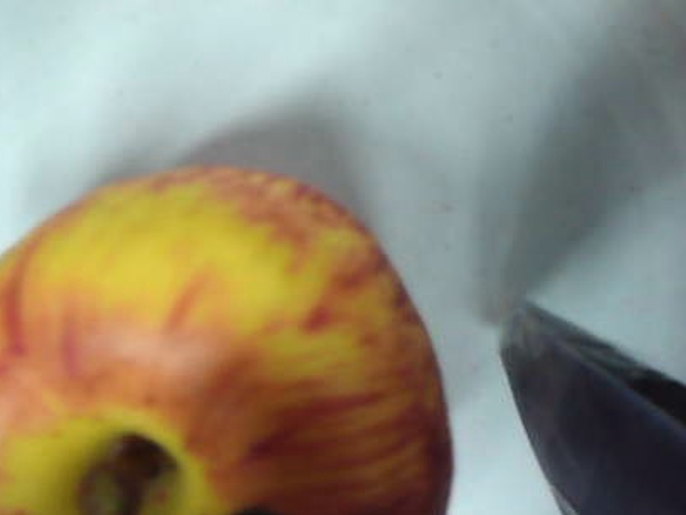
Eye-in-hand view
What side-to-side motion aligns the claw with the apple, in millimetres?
4 to the left
